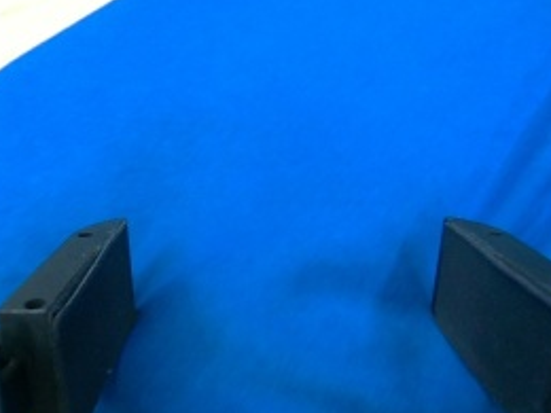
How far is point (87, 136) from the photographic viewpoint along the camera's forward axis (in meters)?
0.13

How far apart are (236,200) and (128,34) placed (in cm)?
7.4

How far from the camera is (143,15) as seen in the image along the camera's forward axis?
0.513 feet

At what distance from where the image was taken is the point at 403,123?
138 millimetres

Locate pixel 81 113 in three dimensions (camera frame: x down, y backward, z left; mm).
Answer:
(-28, -134, 58)

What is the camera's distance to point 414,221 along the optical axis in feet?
0.34

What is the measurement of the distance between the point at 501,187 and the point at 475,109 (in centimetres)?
4.0

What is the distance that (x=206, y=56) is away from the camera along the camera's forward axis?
14.8cm

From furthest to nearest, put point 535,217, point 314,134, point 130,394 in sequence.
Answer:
point 314,134 > point 535,217 > point 130,394

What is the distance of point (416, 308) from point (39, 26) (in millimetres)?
153

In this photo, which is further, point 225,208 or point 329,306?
point 225,208

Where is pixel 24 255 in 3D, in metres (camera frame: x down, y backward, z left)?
(0.011, -0.098, 0.055)

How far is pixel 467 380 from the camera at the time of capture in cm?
8.7

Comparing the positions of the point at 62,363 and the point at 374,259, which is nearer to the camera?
the point at 62,363

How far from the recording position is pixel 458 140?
136mm

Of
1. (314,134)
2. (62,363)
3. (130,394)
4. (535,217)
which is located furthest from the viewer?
(314,134)

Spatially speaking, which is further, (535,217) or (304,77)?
(304,77)

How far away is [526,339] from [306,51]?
11.1 cm

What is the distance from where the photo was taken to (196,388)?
85 mm

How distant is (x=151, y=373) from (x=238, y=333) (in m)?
0.02

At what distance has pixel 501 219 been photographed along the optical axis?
106 millimetres

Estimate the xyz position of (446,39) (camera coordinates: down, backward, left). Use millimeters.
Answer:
(-56, -157, -56)

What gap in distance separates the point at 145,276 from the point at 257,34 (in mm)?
93
